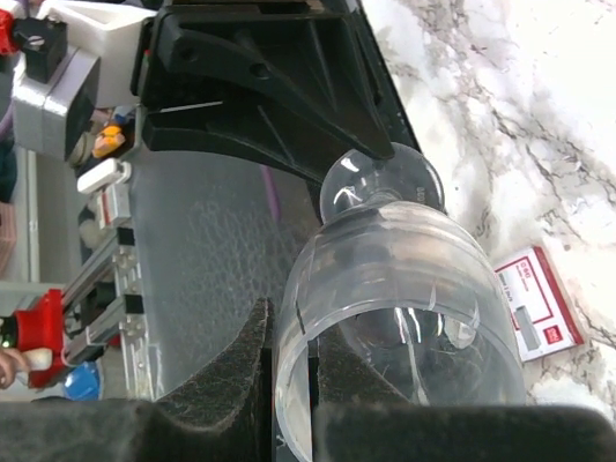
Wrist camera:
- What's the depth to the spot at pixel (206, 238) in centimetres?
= 64.8
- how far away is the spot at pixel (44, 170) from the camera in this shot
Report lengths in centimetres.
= 234.3
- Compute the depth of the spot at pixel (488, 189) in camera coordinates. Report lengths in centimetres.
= 36.7
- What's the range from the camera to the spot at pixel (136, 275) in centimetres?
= 78.6
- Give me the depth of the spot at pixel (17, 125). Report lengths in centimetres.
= 21.9
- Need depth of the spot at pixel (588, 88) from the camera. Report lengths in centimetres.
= 32.4
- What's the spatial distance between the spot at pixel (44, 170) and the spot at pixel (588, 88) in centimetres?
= 246.5
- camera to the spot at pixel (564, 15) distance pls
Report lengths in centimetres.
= 34.2
